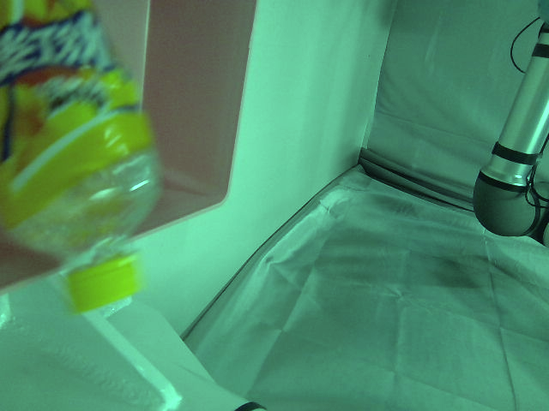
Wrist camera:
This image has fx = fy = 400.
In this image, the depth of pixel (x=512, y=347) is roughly 28.5in.
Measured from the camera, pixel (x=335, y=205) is 41.5in away.
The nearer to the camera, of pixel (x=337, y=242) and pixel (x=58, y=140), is pixel (x=58, y=140).
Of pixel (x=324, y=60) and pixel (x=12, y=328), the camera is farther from pixel (x=324, y=60).
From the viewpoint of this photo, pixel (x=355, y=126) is 47.3in away.
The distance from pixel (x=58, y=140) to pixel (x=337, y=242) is 31.8in.
